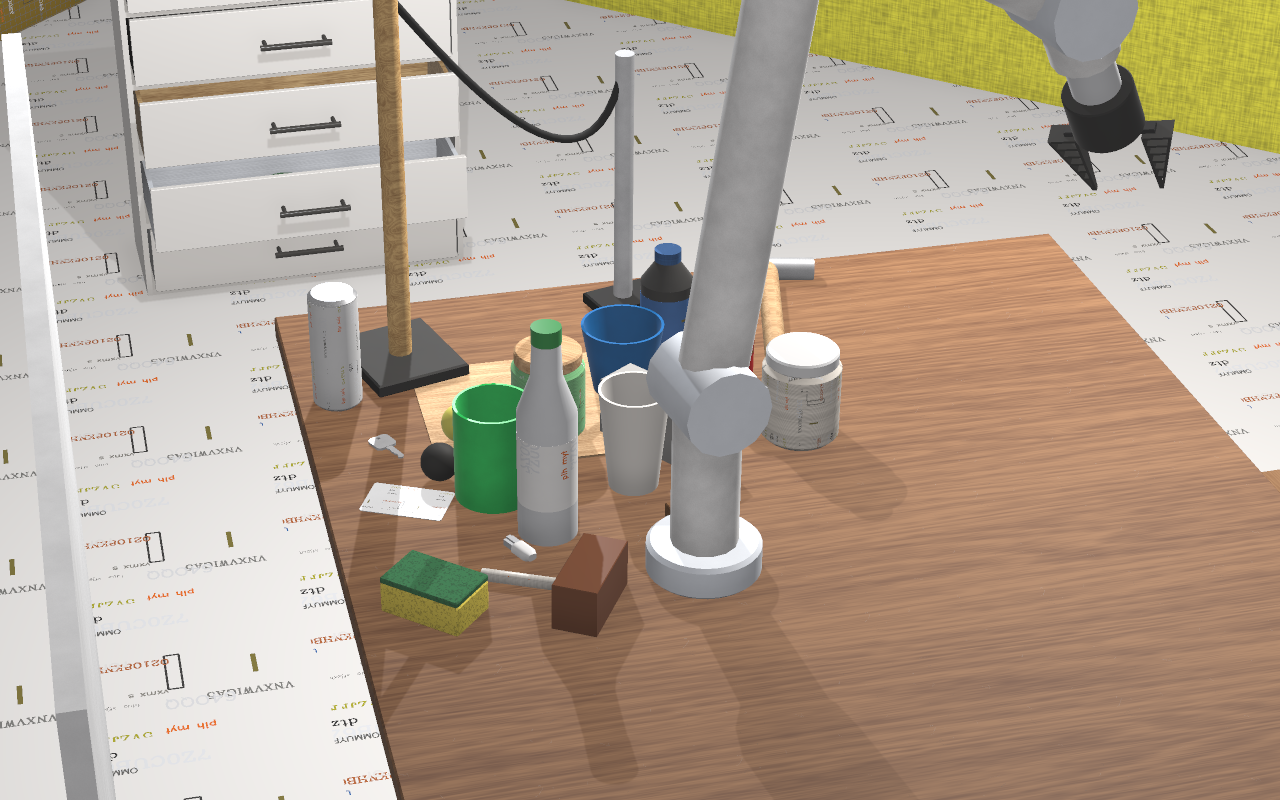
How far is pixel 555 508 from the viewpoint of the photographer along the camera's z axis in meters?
2.391

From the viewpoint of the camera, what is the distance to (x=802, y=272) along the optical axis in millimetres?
2896

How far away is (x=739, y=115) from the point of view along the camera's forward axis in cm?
213.2

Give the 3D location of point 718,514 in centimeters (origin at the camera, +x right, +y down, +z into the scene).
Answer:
(7.4, 10.8, 231.5)

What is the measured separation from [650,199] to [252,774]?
191.4 centimetres

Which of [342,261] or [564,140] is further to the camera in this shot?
[342,261]

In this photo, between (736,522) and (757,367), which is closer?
(736,522)

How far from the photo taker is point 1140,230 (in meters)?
4.838

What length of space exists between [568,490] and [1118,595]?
1.774ft

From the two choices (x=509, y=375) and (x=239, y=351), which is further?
(x=239, y=351)

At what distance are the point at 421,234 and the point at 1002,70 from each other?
149.0cm

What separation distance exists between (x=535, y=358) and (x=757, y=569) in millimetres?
295

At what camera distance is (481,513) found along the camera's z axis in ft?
8.081

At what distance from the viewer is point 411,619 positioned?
90.44 inches

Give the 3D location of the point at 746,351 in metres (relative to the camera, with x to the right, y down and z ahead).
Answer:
(0.098, -0.044, 2.241)

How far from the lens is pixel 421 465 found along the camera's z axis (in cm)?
249.7

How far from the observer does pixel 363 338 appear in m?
2.739

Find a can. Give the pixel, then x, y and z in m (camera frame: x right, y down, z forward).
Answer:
[335, 346], at (-0.323, -0.057, 2.589)

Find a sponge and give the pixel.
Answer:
(434, 592)
